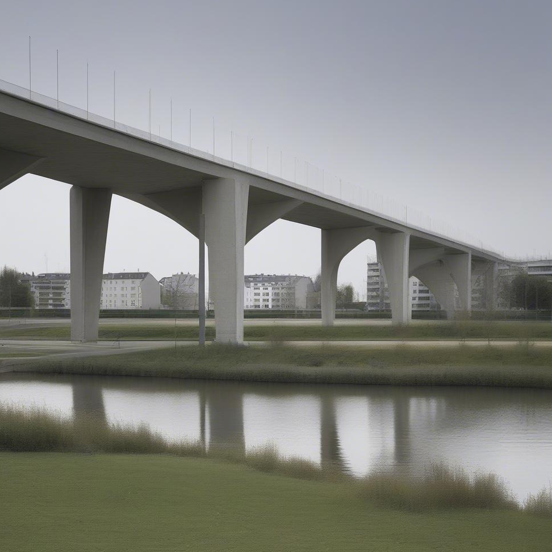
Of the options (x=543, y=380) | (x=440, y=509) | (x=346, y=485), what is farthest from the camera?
(x=543, y=380)

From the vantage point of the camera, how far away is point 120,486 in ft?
29.5

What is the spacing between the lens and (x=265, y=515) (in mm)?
7929

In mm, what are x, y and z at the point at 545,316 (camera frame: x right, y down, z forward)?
(24051, 3623, 60544)

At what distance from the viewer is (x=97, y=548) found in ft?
21.5

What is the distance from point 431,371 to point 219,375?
8288 millimetres

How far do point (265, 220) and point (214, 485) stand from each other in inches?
1276

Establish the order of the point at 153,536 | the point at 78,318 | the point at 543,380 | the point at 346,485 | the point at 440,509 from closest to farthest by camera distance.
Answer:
the point at 153,536 → the point at 440,509 → the point at 346,485 → the point at 543,380 → the point at 78,318

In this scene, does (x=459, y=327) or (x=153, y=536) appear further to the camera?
(x=459, y=327)

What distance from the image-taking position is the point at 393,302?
57.3 metres

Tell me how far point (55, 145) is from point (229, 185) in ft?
31.6

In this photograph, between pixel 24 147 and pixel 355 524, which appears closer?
pixel 355 524

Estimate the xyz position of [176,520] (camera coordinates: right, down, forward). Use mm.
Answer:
(-1109, 2737, 7597)

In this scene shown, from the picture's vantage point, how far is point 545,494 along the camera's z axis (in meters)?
9.50

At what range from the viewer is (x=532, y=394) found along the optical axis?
22.9m

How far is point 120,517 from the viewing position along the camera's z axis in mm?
7657

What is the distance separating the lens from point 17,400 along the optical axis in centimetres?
2008

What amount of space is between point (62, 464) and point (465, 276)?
72.3 m

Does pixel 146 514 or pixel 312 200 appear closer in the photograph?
pixel 146 514

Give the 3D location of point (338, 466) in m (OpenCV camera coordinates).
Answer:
(1.14, 3.49, 12.44)

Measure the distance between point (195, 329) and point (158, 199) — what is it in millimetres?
14260

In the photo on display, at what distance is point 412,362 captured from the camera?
28.7m

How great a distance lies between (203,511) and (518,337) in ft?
99.2
